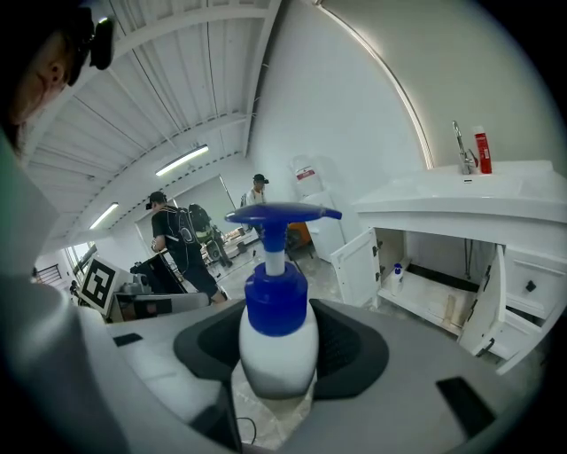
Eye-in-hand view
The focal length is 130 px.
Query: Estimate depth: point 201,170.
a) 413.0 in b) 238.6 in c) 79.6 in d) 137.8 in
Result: d
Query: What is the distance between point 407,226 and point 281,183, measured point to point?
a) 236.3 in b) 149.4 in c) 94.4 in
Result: c
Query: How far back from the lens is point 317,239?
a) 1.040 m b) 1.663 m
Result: b
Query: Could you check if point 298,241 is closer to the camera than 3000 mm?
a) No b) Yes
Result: b
